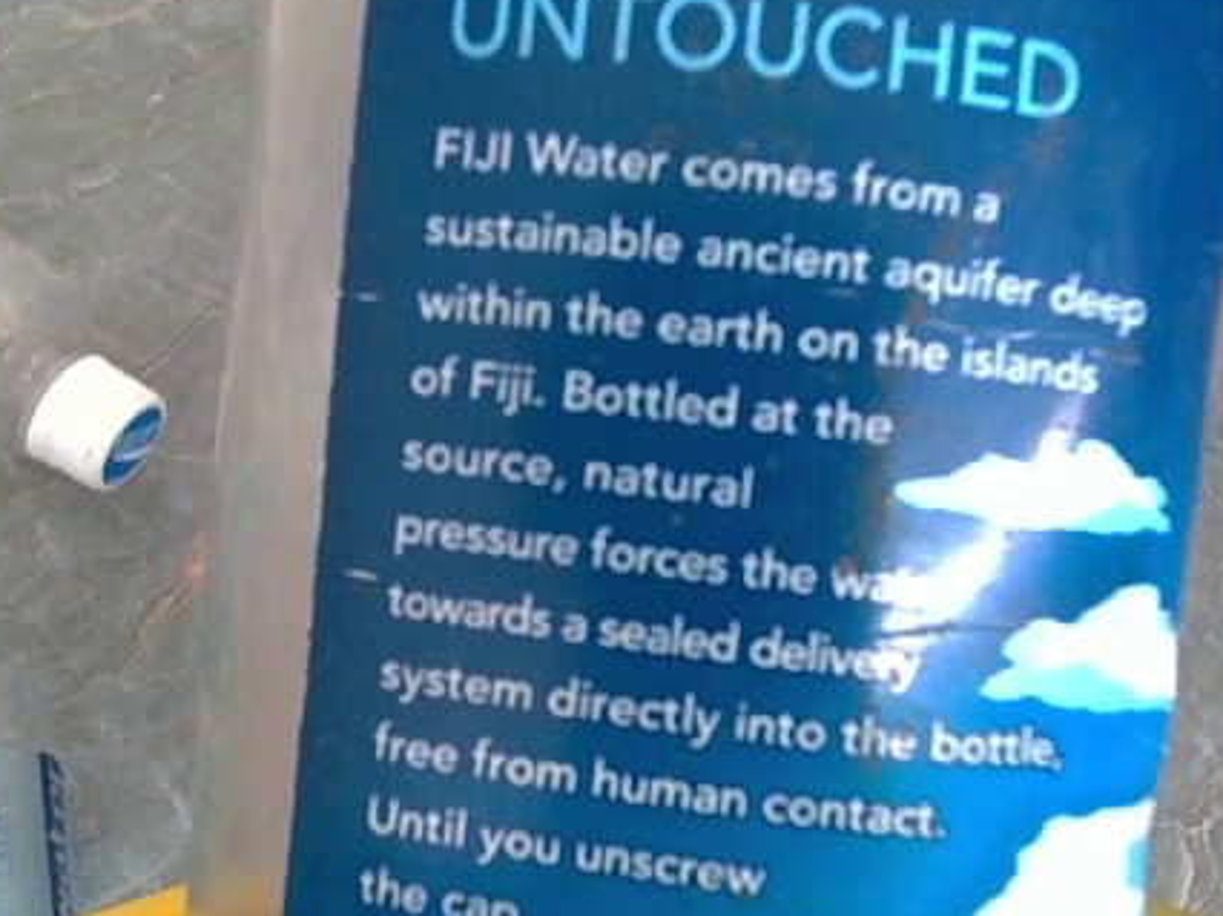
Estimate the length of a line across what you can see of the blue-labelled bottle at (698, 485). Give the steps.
Real span ≈ 4.5 cm
Edge pixels: (223, 450), (1194, 523)
Span in pixels = √((1194 − 223)² + (523 − 450)²) = 974 px
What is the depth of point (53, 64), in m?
0.385
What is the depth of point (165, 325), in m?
0.351
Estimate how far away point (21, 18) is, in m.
0.391
